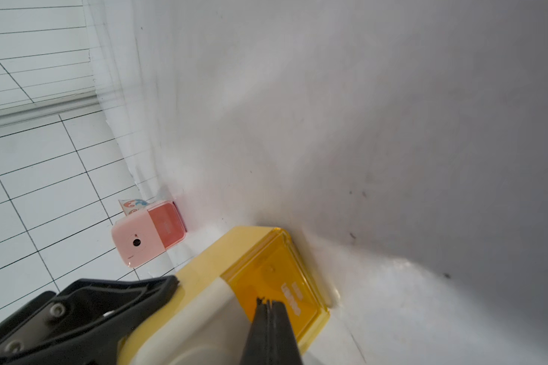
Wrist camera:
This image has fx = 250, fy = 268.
Operator: how much left or right till im lined up with the translucent orange tray at pixel (279, 279)
Measure in inches.
Robot: Right 0.1 inches
Operator: How far past the fingertips, in the pointing direction, is the translucent orange tray at pixel (279, 279) (inches)?
Robot: ~0.7 inches
